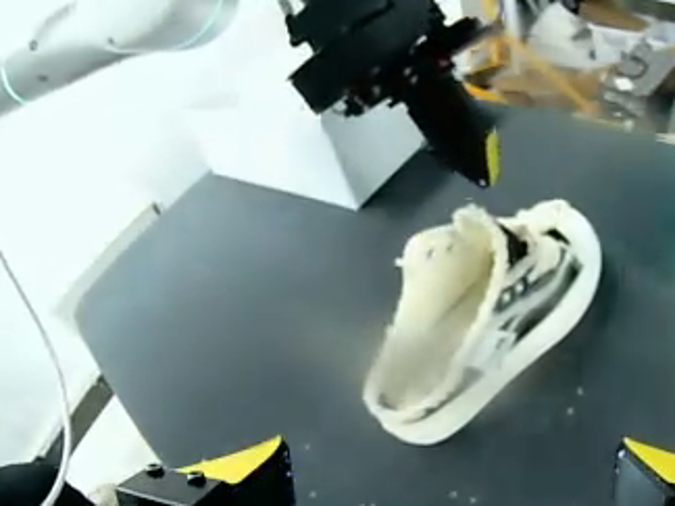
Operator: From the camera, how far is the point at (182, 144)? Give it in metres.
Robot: 1.563
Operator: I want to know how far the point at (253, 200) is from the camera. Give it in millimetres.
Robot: 678
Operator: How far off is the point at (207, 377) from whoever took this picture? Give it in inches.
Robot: 18.1
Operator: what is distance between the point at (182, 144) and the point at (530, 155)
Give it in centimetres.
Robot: 136.3
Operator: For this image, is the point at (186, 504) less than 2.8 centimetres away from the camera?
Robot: nope
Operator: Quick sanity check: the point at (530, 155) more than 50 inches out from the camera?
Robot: nope
